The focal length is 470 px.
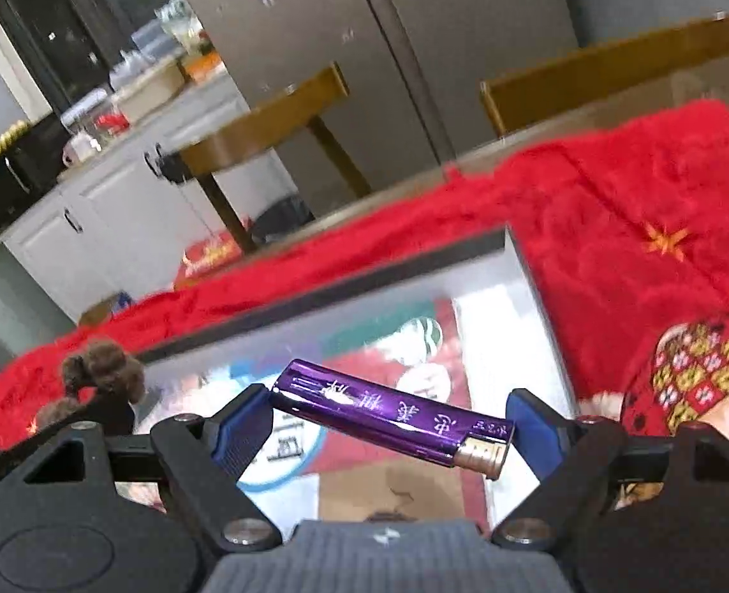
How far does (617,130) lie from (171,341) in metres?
0.361

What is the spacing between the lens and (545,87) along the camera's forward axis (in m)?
0.464

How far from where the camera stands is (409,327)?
274mm

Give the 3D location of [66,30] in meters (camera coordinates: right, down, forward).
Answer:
(-1.379, -1.180, 1.594)

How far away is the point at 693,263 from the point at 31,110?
241.1 centimetres

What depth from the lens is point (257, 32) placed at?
1041mm

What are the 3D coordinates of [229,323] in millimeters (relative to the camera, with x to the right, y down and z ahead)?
(-89, 18, 306)

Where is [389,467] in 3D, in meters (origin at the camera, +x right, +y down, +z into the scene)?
(0.011, 0.083, 0.221)

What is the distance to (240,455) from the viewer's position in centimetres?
10.9

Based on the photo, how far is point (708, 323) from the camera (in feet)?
0.624

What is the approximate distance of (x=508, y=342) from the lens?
0.238m

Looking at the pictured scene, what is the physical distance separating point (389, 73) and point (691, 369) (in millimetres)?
1147

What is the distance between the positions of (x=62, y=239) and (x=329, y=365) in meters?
1.903

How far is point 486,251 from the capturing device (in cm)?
25.8

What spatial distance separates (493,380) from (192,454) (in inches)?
6.86

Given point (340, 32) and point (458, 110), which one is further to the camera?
point (458, 110)

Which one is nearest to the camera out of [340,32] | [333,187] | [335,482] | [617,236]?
[335,482]

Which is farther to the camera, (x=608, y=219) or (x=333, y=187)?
(x=333, y=187)

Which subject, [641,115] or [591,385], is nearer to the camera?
[591,385]

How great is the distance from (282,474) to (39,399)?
38.9cm

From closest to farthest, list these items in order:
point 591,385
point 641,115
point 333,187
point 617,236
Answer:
point 591,385, point 617,236, point 641,115, point 333,187

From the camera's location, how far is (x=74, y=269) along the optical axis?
180.3 cm

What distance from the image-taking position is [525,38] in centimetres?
110.3
